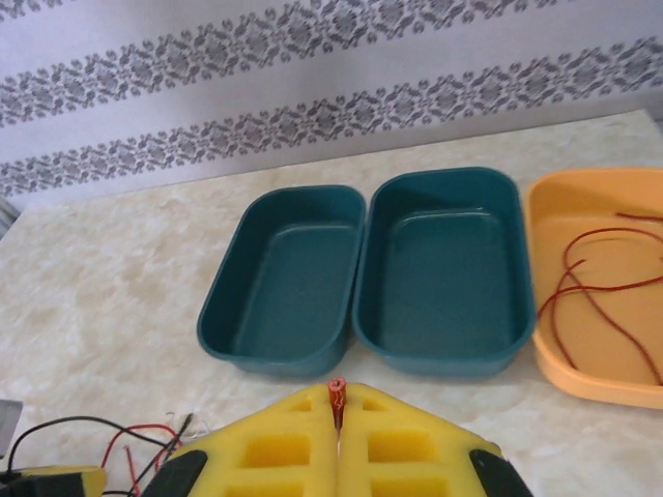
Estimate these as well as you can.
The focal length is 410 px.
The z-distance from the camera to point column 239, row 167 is 699 mm.
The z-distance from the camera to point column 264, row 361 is 384 mm.
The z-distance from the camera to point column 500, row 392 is 377 mm.
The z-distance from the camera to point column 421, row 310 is 447 mm.
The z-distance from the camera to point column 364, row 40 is 525 mm.
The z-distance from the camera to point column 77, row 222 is 740 mm.
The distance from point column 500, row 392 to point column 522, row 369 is 32 mm.
